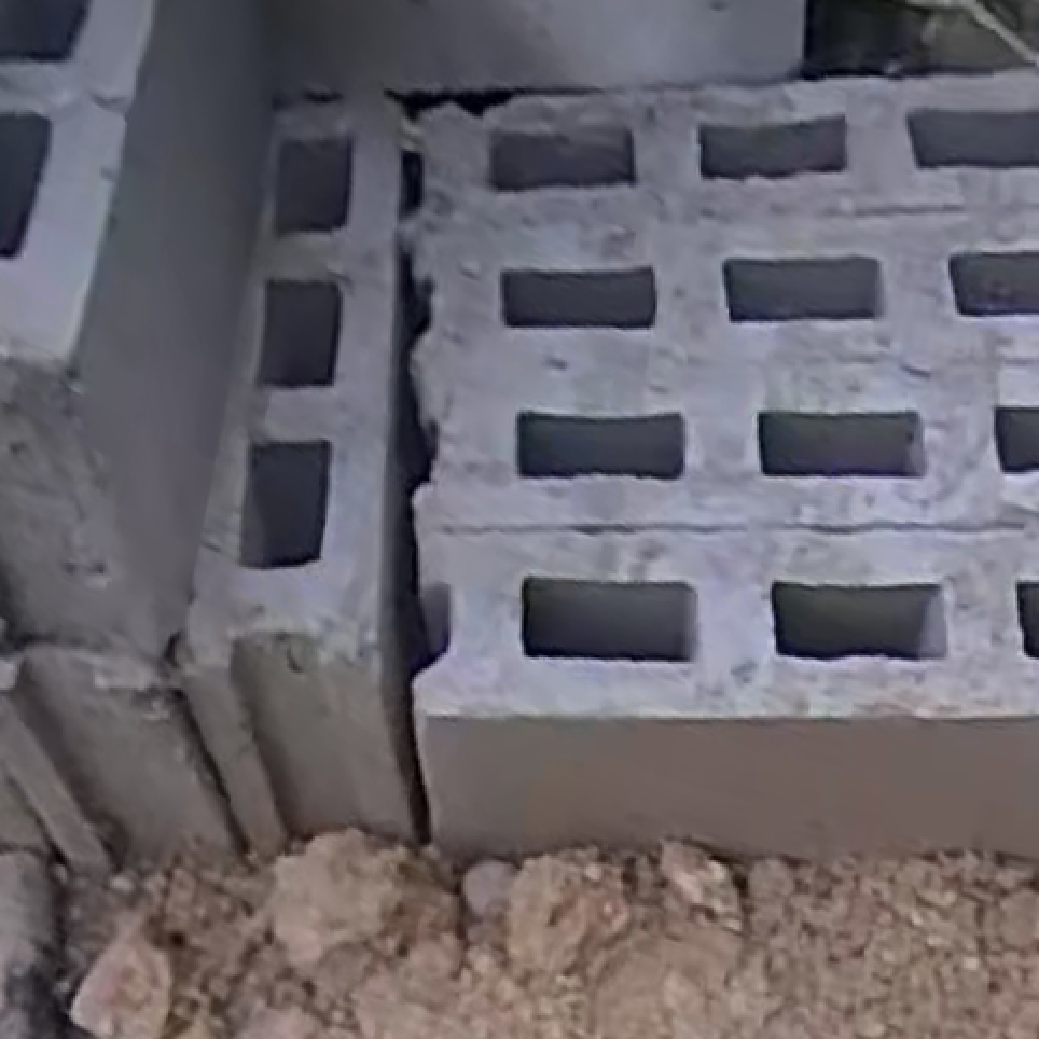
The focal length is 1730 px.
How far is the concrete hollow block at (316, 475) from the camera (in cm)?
94.0
